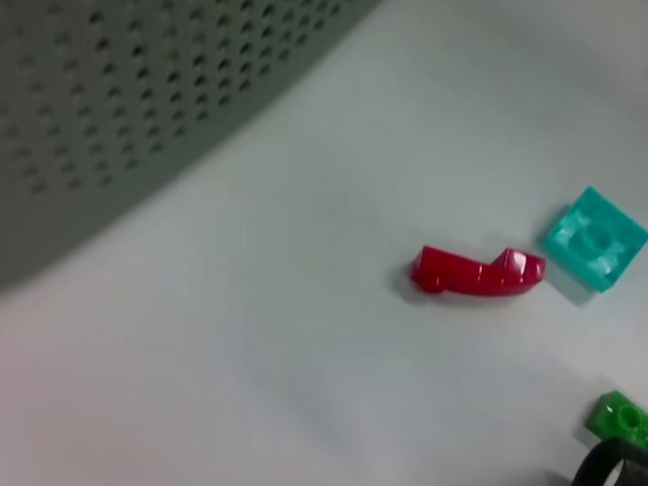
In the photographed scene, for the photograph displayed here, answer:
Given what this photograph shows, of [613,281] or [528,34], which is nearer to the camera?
[613,281]

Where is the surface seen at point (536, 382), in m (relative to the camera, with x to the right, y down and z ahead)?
(0.080, 0.053, 0.267)

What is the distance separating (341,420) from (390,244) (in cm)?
7.3

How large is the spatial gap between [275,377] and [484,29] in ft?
0.643

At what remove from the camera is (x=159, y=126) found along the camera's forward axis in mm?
232

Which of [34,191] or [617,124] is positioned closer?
[34,191]

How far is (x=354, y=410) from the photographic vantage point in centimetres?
25.3

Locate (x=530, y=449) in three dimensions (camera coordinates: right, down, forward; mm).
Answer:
(75, 75, 256)

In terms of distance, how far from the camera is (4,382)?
0.787ft

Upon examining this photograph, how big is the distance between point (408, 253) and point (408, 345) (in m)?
0.038

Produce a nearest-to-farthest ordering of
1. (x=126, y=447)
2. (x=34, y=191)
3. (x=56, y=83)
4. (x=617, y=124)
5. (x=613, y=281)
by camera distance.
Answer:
(x=56, y=83) < (x=34, y=191) < (x=126, y=447) < (x=613, y=281) < (x=617, y=124)

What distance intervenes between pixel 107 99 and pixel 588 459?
0.188 metres

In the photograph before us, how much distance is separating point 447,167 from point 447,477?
5.00 inches

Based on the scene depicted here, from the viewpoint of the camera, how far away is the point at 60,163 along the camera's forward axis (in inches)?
8.02

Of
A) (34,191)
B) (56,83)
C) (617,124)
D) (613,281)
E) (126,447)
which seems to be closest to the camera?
(56,83)

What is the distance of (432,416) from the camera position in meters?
0.256

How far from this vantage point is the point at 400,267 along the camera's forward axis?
0.279 meters

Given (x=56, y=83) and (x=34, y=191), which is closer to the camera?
(x=56, y=83)

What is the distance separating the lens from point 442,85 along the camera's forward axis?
319mm

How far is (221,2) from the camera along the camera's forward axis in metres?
0.208

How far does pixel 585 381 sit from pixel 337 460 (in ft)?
0.331

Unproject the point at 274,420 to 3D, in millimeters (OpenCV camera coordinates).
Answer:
(-17, 63, 248)

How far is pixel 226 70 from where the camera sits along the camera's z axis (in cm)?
23.9
